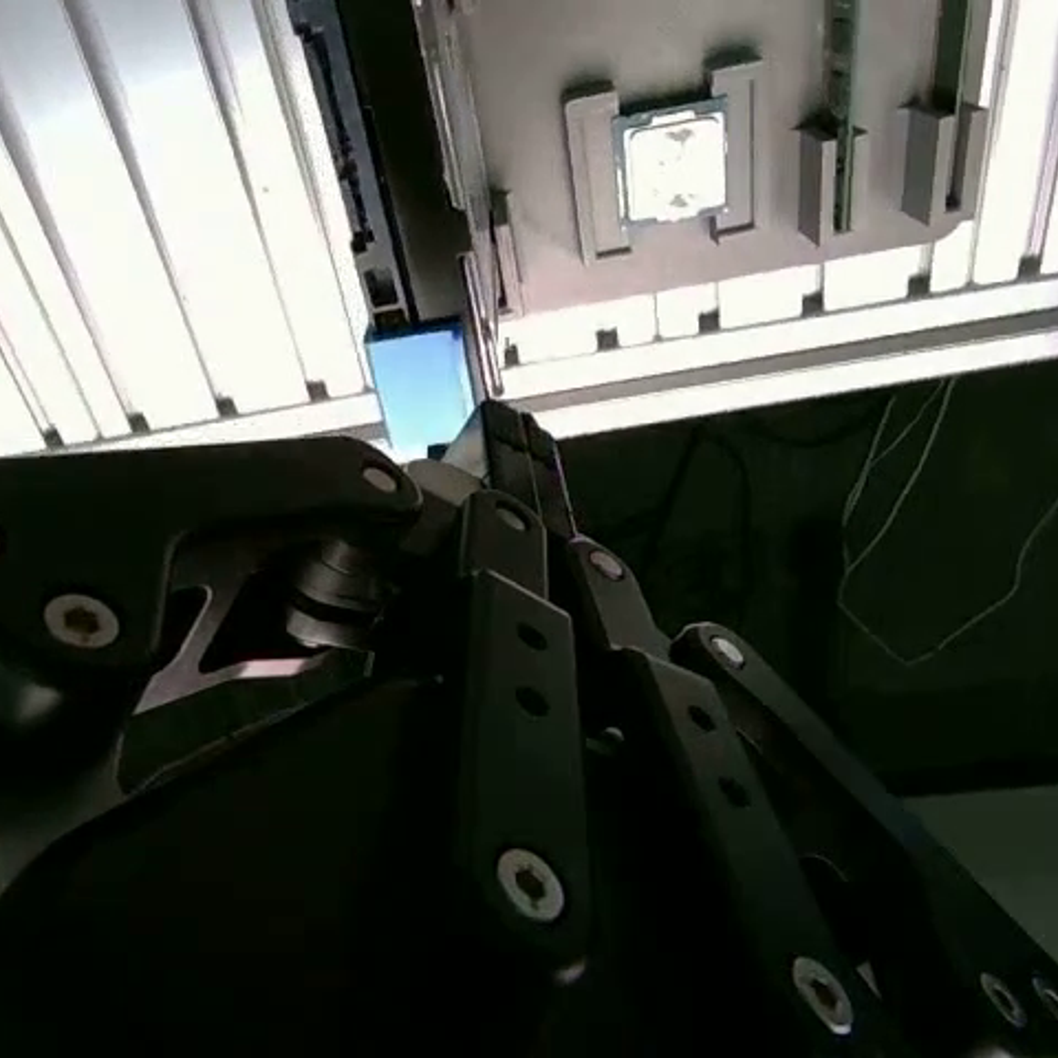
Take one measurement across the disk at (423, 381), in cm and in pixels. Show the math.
True span ≈ 2.0 cm
Opposite edges: (376, 389), (470, 374)
Span in the image = √((470 - 376)² + (389 - 374)²) = 95 px
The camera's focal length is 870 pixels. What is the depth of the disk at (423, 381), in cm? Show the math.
Distance = focal length × true span / span in the image = 870 × 2.0 / 95 = 18.3 cm
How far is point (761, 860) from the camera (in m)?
0.077
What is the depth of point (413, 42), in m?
0.152
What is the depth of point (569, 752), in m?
0.081
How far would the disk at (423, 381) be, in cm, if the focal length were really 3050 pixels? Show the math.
Distance = focal length × true span / span in the image = 3050 × 2.0 / 95 = 64.2 cm
